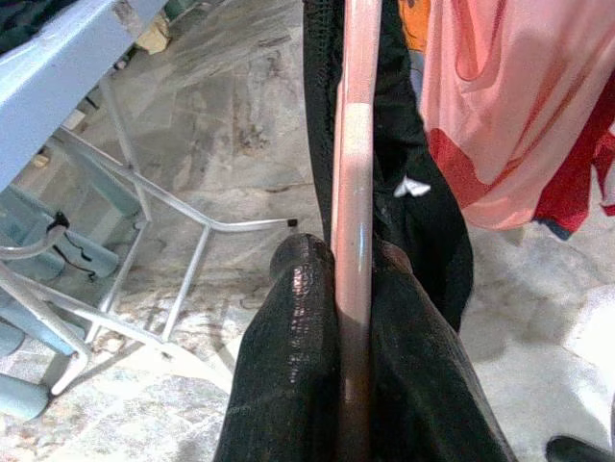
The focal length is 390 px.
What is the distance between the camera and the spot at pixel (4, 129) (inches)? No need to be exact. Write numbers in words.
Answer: Thirteen inches
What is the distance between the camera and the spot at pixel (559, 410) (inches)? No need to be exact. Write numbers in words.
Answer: Twenty-seven inches
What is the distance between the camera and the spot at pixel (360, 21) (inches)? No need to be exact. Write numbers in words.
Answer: Three inches
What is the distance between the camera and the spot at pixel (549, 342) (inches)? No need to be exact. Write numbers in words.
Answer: Thirty inches
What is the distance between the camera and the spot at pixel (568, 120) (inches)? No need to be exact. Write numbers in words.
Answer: Twenty-one inches
